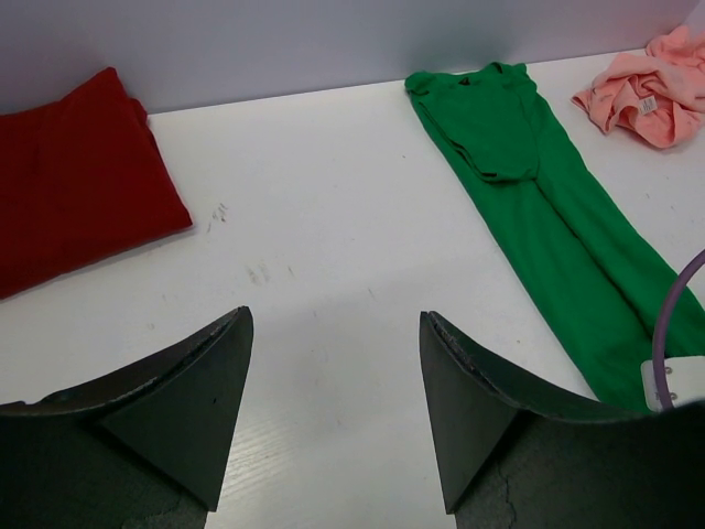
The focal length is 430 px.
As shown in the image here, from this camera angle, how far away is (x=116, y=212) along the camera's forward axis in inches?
16.48

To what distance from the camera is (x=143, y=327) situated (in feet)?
1.303

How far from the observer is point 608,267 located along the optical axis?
19.54 inches

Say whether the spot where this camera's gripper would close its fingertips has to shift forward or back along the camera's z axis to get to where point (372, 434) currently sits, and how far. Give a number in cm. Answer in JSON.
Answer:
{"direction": "forward", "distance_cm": 23.2}

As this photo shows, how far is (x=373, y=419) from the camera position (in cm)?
38.8

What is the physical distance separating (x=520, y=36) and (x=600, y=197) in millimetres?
290

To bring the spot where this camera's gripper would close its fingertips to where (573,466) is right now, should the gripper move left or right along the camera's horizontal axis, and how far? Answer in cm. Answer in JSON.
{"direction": "right", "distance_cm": 3.3}

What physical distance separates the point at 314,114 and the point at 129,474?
21.92 inches

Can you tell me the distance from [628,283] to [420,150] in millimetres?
296

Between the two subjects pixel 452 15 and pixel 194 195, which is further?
pixel 452 15

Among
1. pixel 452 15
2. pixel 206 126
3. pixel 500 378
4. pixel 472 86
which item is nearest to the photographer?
pixel 500 378

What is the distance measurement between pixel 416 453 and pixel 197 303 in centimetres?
24.7

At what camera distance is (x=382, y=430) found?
384mm

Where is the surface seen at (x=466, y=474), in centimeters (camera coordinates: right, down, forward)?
(2.4, 4.4, 9.0)

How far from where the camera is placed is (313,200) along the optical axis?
501 mm

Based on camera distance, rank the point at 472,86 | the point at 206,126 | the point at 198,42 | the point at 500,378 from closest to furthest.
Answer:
1. the point at 500,378
2. the point at 198,42
3. the point at 206,126
4. the point at 472,86

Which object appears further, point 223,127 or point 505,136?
point 505,136

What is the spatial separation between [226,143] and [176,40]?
120 mm

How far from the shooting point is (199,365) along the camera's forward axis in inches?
3.92

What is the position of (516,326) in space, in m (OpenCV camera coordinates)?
(0.176, 0.063, 0.458)

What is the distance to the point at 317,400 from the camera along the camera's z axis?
0.389 metres

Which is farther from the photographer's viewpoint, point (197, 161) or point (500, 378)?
point (197, 161)

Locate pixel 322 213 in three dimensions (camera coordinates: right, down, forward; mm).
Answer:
(-33, -62, 494)

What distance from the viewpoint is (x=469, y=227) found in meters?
0.517

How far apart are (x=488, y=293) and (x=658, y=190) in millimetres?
343

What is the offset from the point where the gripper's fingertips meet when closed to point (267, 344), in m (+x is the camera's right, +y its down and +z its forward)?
(-0.073, 0.055, 0.258)

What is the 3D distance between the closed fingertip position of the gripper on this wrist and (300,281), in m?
0.301
